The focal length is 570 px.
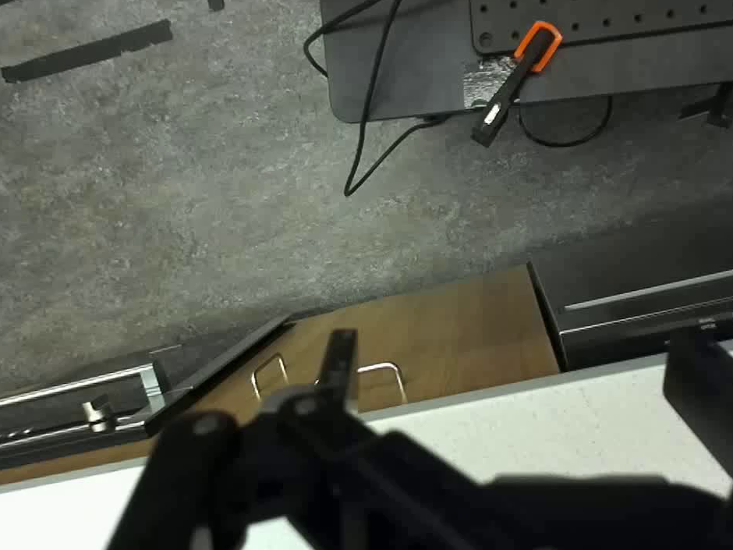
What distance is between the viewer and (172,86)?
4.820 ft

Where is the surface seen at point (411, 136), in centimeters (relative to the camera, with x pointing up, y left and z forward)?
(32.9, -10.7, 135.2)

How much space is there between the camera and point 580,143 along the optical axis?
49.77 inches

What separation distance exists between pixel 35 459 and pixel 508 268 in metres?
1.01

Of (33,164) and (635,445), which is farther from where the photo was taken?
(33,164)

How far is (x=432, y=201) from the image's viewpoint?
137.4 cm

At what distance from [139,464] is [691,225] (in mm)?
956

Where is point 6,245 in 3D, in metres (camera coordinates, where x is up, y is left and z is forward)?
(0.084, 1.017, 1.681)

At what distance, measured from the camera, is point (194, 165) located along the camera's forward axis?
1500mm

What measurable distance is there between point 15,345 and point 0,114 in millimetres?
658

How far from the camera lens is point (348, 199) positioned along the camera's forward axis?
1.42m

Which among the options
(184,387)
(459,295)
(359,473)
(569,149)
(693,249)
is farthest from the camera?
(569,149)

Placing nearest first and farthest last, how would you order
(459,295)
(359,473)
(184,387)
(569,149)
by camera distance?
(359,473)
(184,387)
(459,295)
(569,149)

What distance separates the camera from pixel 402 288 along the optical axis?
56.63 inches

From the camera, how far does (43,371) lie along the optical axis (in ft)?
5.69

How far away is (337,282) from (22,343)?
0.98 metres

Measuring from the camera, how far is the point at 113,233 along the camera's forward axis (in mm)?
1594

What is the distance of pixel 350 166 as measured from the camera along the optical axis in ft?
4.60

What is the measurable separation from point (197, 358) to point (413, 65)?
2.550 ft

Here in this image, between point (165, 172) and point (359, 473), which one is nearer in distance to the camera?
point (359, 473)

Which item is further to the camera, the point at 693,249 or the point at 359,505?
the point at 693,249

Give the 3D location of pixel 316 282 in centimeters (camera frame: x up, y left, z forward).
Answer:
(-1.8, 12.9, 148.8)

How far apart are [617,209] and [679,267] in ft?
1.93
